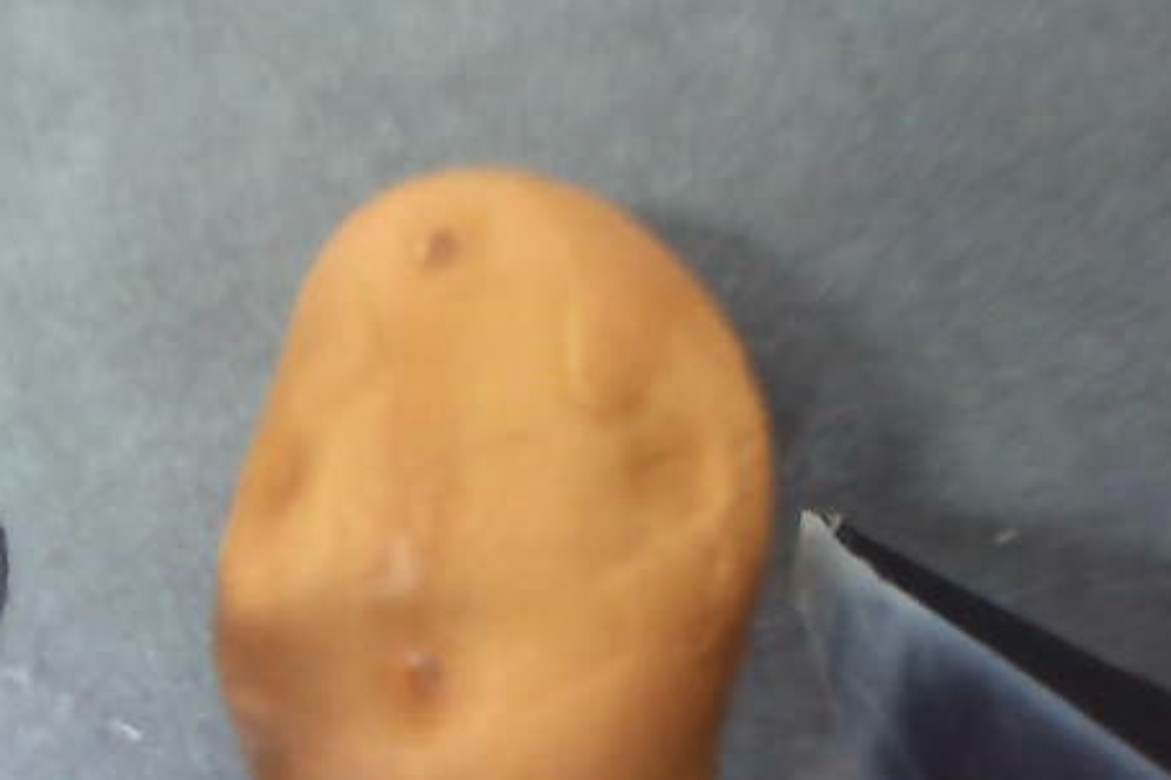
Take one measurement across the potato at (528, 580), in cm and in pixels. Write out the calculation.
Real span ≈ 5.8 cm
Endpoints: (232, 508), (745, 634)
Span in the image = √((745 - 232)² + (634 - 508)²) = 528 px
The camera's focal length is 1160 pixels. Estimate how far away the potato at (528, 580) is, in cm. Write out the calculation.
Distance = focal length × real span / span in the image = 1160 × 5.8 / 528 = 12.7 cm
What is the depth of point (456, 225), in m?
0.135
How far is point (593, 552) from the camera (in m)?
0.117
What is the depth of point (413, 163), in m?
0.185
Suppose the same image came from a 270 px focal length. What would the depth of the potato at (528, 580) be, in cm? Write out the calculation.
Distance = focal length × real span / span in the image = 270 × 5.8 / 528 = 3.0 cm
